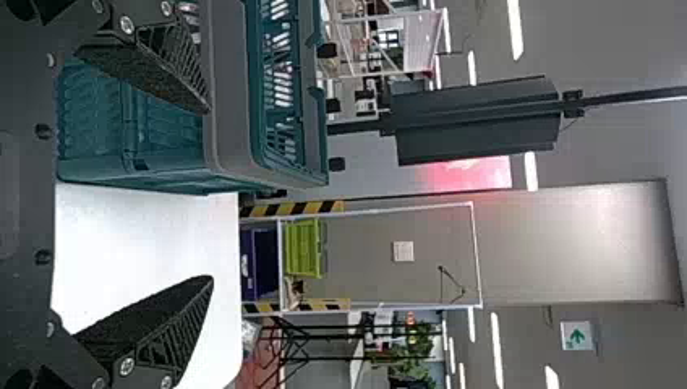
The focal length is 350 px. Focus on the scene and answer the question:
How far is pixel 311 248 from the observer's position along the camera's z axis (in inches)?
79.28

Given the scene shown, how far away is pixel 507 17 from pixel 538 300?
148.54 inches

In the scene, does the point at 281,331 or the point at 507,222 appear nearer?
the point at 507,222

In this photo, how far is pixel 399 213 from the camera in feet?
7.494

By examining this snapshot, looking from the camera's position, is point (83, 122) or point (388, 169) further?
point (388, 169)

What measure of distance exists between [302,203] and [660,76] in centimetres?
232.3

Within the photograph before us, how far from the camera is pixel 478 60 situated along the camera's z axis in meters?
5.504

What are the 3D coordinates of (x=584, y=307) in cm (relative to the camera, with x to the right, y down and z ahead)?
(192.1, 93.3, 284.6)

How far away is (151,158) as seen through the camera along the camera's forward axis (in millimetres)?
338

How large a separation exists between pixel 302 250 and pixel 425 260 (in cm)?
78.0

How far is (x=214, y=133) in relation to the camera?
32.4cm

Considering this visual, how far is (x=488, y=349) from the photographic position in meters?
4.173

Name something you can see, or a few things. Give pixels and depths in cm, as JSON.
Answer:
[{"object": "crate", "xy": [235, 104], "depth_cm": 32.5}]

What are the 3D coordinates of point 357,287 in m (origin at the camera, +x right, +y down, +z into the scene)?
(0.055, 0.614, 2.279)

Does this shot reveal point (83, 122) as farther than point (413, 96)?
No

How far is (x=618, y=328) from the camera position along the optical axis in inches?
97.78

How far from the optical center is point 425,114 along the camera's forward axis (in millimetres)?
1525

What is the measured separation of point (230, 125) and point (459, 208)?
206.4 centimetres
